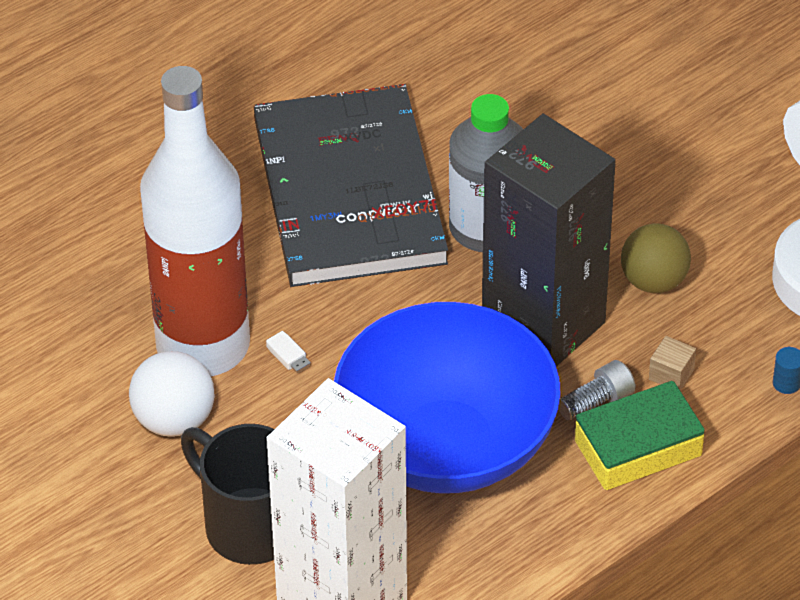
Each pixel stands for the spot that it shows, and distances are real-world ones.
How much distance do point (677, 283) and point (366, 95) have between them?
33.2 cm

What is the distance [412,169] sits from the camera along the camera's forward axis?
2775 millimetres

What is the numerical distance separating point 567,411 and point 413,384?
0.13 m

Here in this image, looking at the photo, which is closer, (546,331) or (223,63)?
(546,331)

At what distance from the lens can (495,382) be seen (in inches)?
103.62

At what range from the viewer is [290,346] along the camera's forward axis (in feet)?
8.74

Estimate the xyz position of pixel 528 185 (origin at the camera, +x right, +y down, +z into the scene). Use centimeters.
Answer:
(9.7, -8.7, 252.2)

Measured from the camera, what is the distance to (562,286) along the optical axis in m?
2.59

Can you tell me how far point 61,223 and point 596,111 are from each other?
0.47 metres

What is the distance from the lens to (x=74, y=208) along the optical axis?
277.4 cm

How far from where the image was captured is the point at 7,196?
2.78 meters

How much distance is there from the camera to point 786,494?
368.8 centimetres

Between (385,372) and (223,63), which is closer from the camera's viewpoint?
(385,372)

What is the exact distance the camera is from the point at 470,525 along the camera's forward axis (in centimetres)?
256.0

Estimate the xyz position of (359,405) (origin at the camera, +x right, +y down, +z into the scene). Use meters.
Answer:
(-0.029, 0.075, 2.358)

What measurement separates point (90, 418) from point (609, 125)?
0.53 meters

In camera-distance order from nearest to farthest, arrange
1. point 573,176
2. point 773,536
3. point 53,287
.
point 573,176 → point 53,287 → point 773,536

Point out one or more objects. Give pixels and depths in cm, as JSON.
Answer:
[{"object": "plug", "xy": [288, 352], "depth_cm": 266.0}, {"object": "sponge", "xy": [639, 435], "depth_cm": 257.3}]
